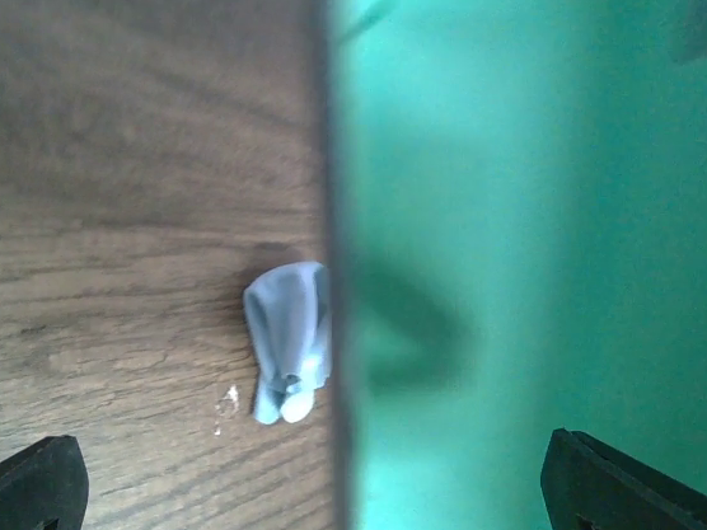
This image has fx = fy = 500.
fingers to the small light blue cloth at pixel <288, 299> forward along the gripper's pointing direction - 0.14m
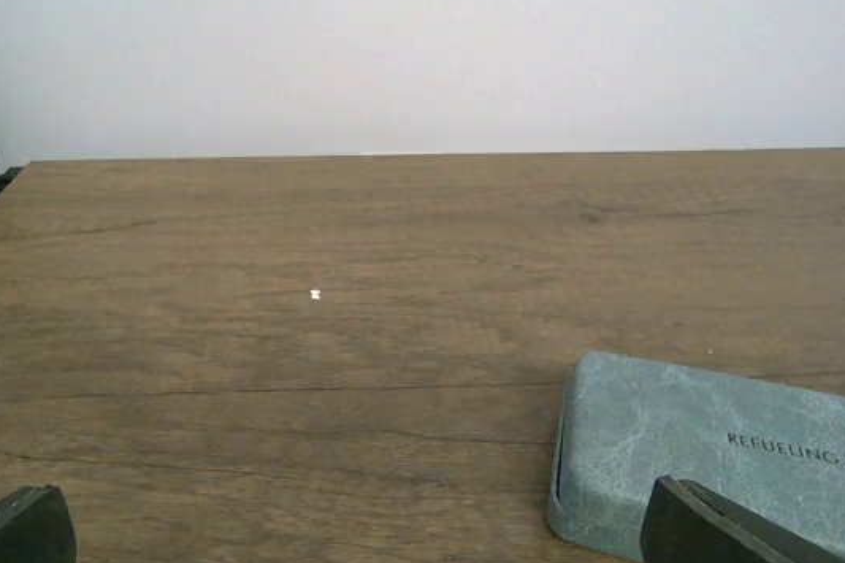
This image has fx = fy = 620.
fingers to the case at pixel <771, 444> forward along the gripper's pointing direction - 0.09m
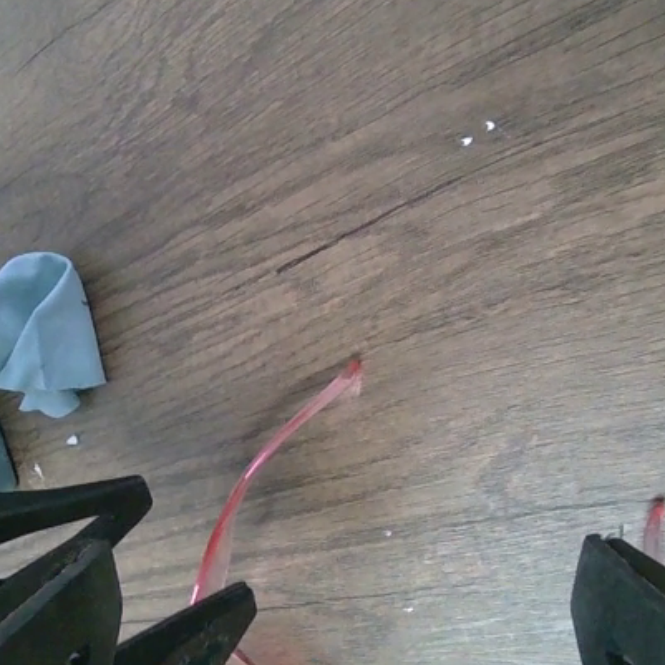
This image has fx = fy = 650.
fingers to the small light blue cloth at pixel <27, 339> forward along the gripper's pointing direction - 0.18m
